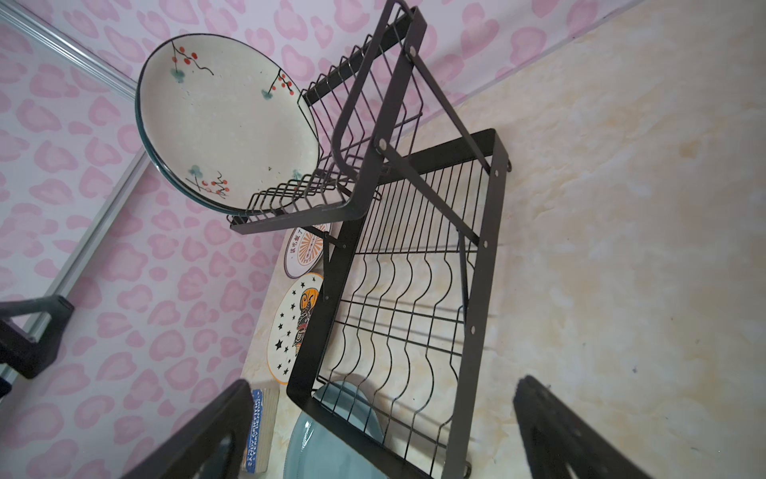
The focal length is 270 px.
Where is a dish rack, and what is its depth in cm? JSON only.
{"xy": [395, 333], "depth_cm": 42.3}
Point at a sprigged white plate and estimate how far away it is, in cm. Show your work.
Location: (227, 128)
Edge pixels: (150, 157), (290, 78)
Apparent size = √((290 − 150)² + (157 − 78)²) = 161 px
Physical size ≈ 19.7 cm
Depth = focal length × physical size / apparent size = 270 × 19.7 / 161 = 33.0 cm
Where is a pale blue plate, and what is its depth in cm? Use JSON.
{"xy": [320, 458], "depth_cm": 41.6}
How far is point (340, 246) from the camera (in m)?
0.51
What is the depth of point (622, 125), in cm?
31.6
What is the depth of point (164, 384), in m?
0.65
